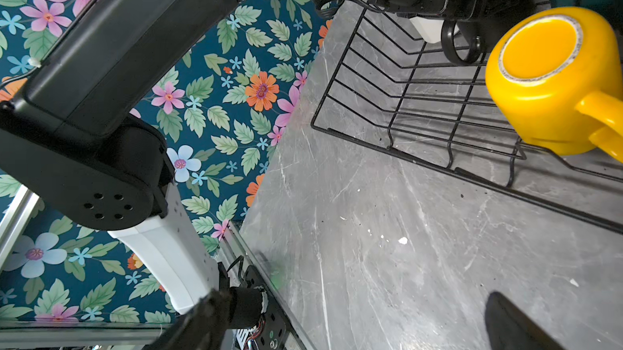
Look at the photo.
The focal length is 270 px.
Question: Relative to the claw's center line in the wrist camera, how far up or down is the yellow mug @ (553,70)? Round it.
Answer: 5 cm up.

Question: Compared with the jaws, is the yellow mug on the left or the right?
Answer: Right.

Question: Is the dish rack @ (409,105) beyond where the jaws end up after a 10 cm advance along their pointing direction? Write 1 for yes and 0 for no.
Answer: 1

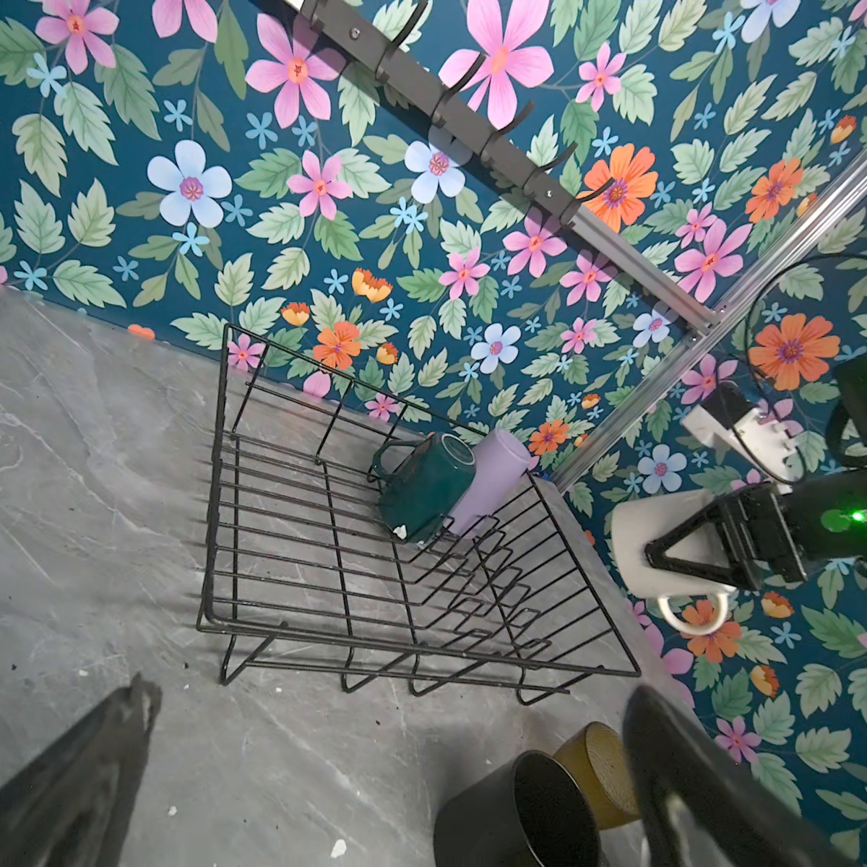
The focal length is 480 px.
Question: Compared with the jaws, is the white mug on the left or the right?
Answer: Right.

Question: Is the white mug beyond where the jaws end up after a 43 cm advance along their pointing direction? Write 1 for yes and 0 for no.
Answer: 0

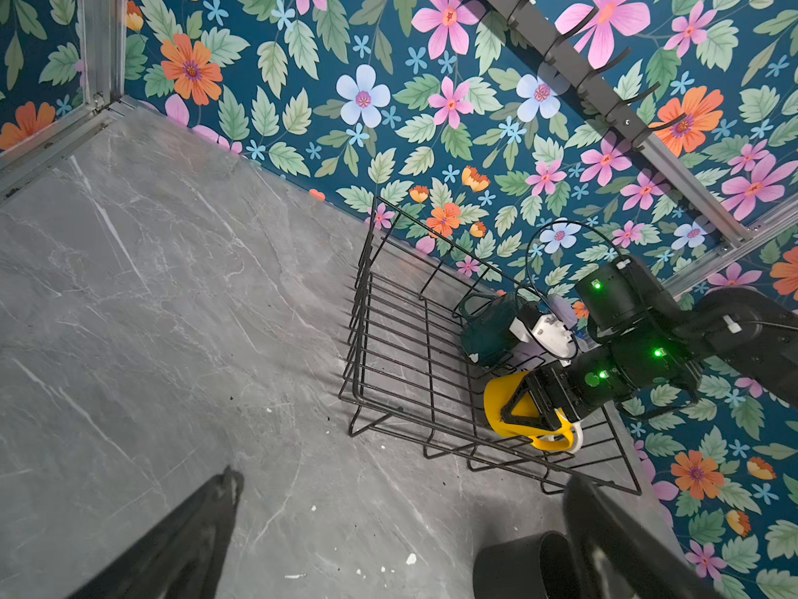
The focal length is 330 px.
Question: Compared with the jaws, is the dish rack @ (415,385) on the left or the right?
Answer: Right.

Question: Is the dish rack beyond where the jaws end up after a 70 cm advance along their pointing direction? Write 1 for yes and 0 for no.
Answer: 0

